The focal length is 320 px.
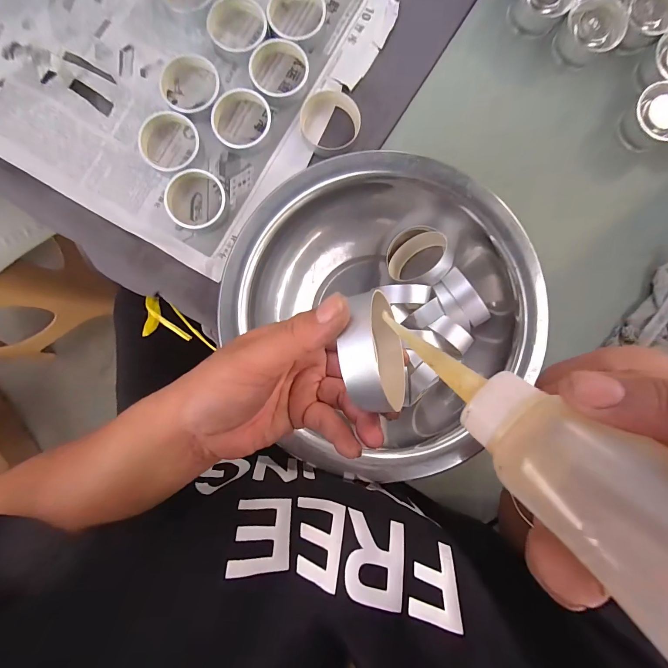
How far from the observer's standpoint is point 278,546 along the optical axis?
0.686 ft

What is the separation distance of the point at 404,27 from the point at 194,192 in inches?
11.82

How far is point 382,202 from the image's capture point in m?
0.331

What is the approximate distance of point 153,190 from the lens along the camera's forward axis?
0.360m

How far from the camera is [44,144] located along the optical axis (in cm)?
34.3

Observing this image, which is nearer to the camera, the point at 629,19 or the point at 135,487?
the point at 135,487

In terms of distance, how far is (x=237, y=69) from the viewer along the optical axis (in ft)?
1.183

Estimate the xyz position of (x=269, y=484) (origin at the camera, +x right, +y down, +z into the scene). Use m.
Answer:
(-0.054, 0.128, 0.273)

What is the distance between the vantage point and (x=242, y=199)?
1.190 feet

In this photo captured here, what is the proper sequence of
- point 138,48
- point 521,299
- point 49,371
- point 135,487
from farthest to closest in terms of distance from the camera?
point 49,371 → point 138,48 → point 521,299 → point 135,487

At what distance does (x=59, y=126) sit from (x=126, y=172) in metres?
0.078

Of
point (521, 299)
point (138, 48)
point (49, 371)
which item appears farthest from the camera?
point (49, 371)

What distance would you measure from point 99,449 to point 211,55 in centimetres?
41.2

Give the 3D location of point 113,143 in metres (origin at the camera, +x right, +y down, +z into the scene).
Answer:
(-0.244, -0.211, 0.356)

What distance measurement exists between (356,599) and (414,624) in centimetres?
3.8

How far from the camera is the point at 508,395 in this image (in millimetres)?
120

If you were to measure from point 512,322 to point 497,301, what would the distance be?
26 mm

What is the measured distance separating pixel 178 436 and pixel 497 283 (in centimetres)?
32.0

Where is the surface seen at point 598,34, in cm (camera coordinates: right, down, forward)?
(29.0, -32.7, 35.2)

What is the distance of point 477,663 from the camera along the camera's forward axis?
18.8 centimetres

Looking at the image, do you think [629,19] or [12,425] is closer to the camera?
[629,19]

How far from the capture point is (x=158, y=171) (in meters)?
0.358
